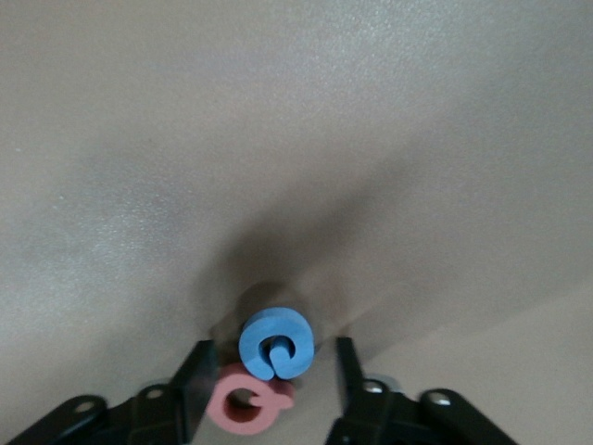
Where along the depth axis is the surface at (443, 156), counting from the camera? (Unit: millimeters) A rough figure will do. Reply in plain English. Its depth is about 133 millimeters.
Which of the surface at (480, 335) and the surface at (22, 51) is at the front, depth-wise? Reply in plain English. Looks like the surface at (22, 51).
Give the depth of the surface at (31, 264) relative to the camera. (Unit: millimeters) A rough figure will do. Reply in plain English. Estimated at 149 millimeters.
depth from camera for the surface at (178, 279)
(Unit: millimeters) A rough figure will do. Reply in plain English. The depth is 150 millimeters.
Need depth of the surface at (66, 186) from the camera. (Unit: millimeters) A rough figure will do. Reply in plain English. Depth: 139 millimeters.
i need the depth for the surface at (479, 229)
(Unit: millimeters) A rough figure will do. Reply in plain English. About 141 millimeters from the camera.
